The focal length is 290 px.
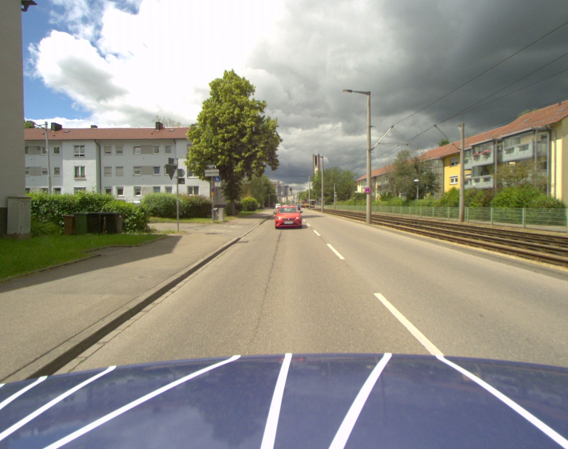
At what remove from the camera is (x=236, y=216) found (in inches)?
1234

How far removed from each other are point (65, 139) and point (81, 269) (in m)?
37.7

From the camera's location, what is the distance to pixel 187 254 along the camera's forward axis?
31.2ft

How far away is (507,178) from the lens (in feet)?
80.6

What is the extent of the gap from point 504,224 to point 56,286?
68.8ft

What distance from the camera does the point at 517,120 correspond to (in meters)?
33.7

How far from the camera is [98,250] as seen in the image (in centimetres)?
952

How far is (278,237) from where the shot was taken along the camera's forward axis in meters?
14.7

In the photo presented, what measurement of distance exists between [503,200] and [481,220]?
2.54m

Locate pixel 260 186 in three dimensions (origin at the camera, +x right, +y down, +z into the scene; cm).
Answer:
(-543, -913, 6862)

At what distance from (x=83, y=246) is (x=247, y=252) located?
537cm

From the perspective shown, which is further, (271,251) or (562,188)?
(562,188)

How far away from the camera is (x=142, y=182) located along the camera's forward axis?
121ft

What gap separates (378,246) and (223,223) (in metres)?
14.3

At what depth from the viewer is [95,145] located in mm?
36059

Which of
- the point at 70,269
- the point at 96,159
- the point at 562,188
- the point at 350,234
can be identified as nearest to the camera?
the point at 70,269

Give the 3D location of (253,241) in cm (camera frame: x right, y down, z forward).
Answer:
(-135, 75, 1330)

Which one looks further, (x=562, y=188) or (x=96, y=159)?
(x=96, y=159)

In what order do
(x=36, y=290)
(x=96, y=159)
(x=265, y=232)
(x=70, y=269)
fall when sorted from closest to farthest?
(x=36, y=290)
(x=70, y=269)
(x=265, y=232)
(x=96, y=159)

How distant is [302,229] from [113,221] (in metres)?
10.4

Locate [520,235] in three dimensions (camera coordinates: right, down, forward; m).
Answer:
(11.63, 0.50, 14.29)

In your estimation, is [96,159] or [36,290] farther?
[96,159]

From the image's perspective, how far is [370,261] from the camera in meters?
8.26
